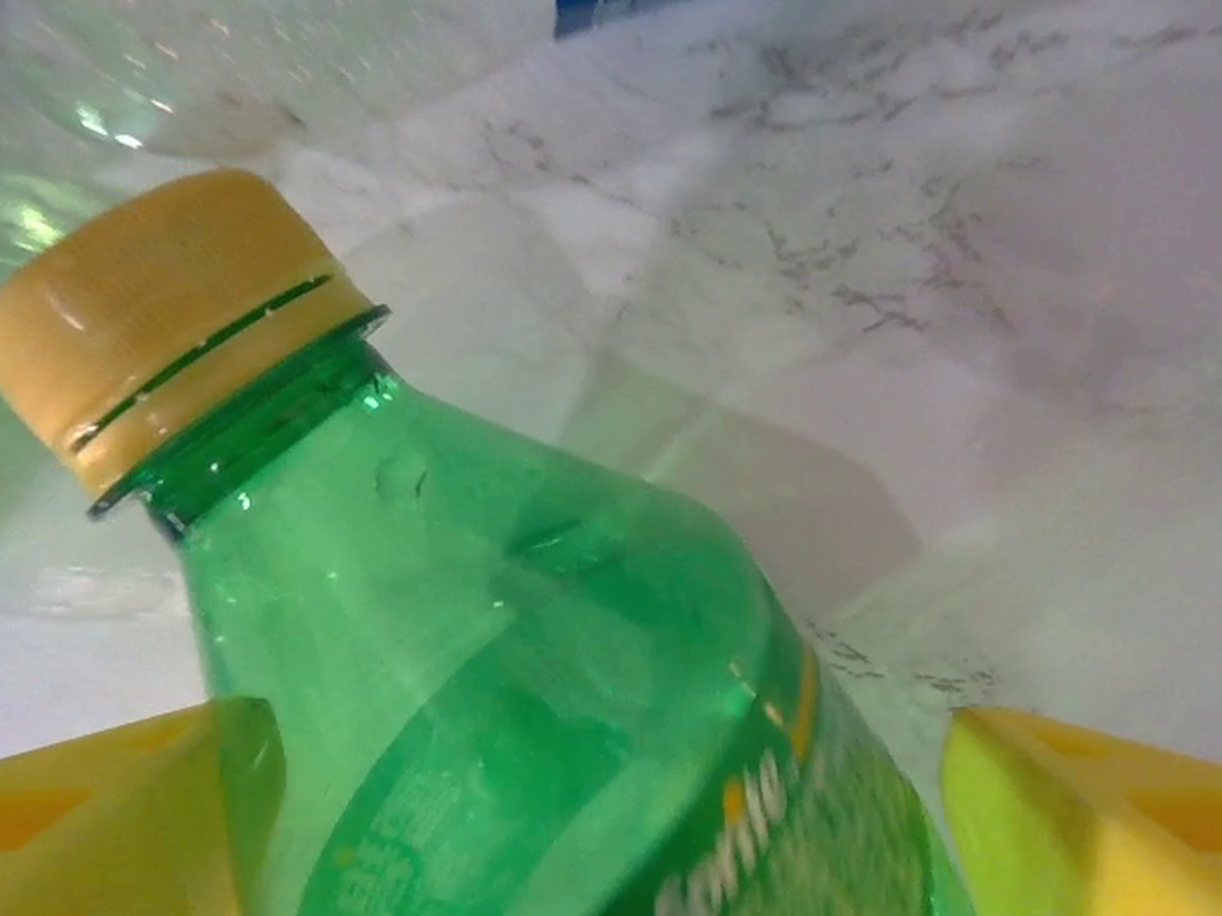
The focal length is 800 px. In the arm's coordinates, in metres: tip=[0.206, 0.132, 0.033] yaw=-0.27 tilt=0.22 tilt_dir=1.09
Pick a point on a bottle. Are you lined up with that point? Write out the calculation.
Bottle: pixel (214, 55)
Spot straight below the gripper: (603, 646)
Gap right in the picture ~ -0.047 m
Gap up in the picture ~ 0.080 m
Picture right, in the arm's axes = (cos(yaw), sin(yaw)) = (cos(-0.27), sin(-0.27)) = (0.964, -0.267)
Picture up, in the arm's axes = (-sin(yaw), cos(yaw)) = (0.267, 0.964)
Move = gap right * picture right + gap up * picture up = -0.047 * (0.964, -0.267) + 0.080 * (0.267, 0.964) = (-0.024, 0.090) m
Goal = tip + move = (0.206, 0.132) + (-0.024, 0.090) = (0.182, 0.222) m
Distance to move = sqrt((-0.024)**2 + 0.090**2) = 0.093 m
Lined up (within 0.02 m)? 0.093 >= 0.02, so no
